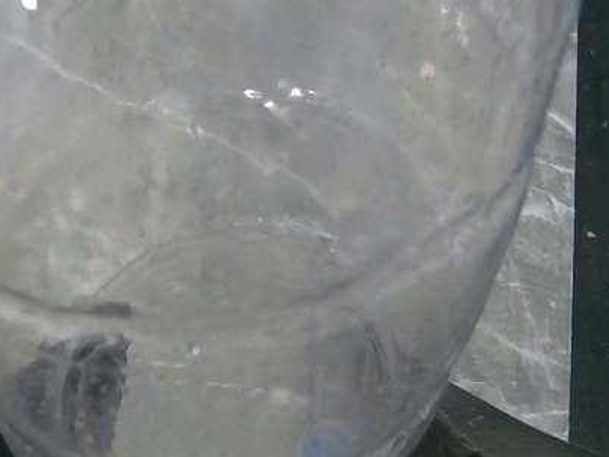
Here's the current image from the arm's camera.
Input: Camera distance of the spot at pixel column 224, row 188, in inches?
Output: Estimated at 10.3 in.
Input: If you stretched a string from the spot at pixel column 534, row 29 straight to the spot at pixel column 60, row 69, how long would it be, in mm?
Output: That's roughly 236 mm.
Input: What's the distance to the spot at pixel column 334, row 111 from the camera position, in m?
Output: I'd say 0.281 m.
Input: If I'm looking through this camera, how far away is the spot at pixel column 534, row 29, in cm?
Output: Its depth is about 31.0 cm.
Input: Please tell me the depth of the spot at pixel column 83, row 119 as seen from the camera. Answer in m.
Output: Roughly 0.274 m from the viewpoint.
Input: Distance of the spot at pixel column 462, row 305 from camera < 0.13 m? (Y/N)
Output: N.
